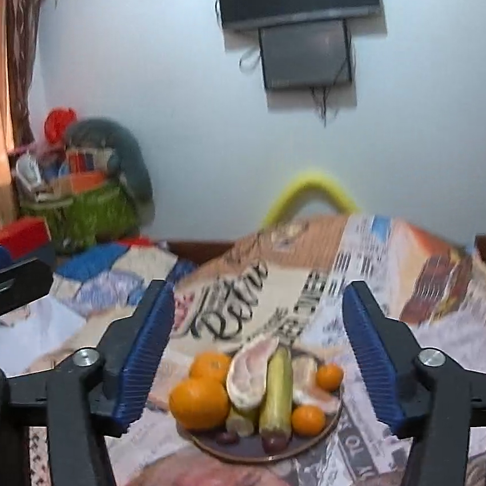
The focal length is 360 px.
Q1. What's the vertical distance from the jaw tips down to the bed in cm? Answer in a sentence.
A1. I'd estimate 27 cm.

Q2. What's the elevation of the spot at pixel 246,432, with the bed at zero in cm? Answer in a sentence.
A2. Its height is 0 cm.

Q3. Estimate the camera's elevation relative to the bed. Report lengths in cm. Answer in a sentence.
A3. It's 34 cm up.

